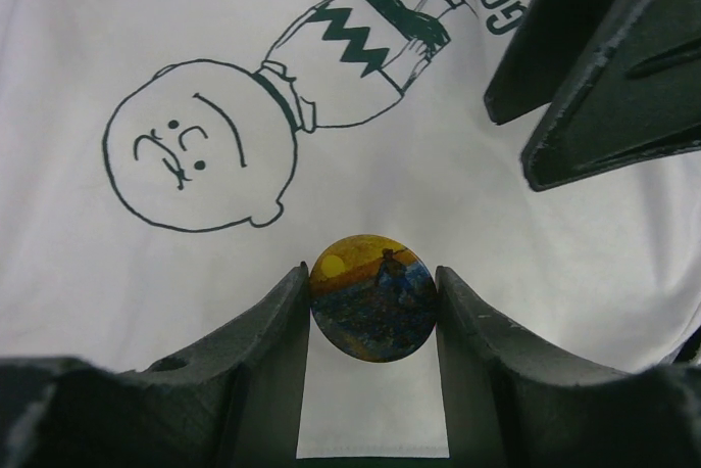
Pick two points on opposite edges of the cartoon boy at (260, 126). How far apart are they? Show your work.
Physical size: about 17.6 cm
Edges: (116, 191), (449, 41)
Size in the image = sqrt((449 - 116)^2 + (191 - 41)^2) = 365 px
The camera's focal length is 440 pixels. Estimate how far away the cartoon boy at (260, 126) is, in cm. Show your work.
Depth = focal length * physical size / size in the image = 440 * 17.6 / 365 = 21.2 cm
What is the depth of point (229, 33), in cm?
23.5
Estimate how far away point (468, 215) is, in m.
0.203
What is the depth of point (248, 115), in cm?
22.3
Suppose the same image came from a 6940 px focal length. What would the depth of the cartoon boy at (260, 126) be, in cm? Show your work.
Depth = focal length * physical size / size in the image = 6940 * 17.6 / 365 = 334.6 cm
